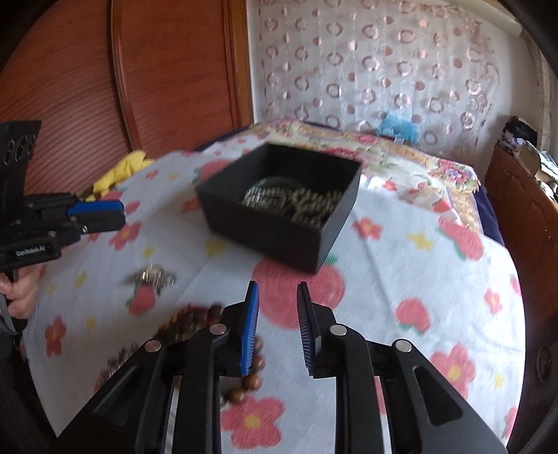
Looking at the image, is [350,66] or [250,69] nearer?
[350,66]

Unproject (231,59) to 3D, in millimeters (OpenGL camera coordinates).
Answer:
(-284, 1055, -952)

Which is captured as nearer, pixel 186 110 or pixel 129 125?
pixel 129 125

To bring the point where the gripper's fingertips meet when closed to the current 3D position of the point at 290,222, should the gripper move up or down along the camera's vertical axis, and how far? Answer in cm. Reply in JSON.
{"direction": "up", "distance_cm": 4.5}

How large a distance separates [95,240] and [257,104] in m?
2.31

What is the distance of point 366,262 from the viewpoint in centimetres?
18.8

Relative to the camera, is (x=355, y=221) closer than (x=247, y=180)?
Yes

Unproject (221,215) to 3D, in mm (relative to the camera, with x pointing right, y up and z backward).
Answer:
(-53, 18, -195)

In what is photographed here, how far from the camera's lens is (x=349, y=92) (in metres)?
1.54

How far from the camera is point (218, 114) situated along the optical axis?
3.620 ft

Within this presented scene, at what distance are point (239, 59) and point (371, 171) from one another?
1.77m

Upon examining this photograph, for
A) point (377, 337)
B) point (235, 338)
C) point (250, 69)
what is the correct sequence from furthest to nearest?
1. point (250, 69)
2. point (377, 337)
3. point (235, 338)

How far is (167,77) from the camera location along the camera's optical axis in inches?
27.75

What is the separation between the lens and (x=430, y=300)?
15.1cm

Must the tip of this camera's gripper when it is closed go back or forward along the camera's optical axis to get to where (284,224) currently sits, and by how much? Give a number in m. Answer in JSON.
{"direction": "forward", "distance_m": 0.026}

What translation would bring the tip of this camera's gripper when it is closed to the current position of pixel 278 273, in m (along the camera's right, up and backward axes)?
(-0.001, 0.003, -0.057)

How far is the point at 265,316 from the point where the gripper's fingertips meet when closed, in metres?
0.04

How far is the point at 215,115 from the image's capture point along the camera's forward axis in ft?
3.56

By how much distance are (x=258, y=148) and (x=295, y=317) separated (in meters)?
0.20

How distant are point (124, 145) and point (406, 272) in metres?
1.04

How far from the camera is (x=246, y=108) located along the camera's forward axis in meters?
1.97

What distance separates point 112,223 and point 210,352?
0.15m

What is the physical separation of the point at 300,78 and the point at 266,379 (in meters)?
2.23

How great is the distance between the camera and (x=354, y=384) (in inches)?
1.94

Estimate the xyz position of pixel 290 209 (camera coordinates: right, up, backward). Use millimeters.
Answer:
(13, 28, -225)

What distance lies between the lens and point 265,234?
176 mm

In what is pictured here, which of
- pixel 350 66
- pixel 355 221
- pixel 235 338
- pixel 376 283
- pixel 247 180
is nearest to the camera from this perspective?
pixel 235 338
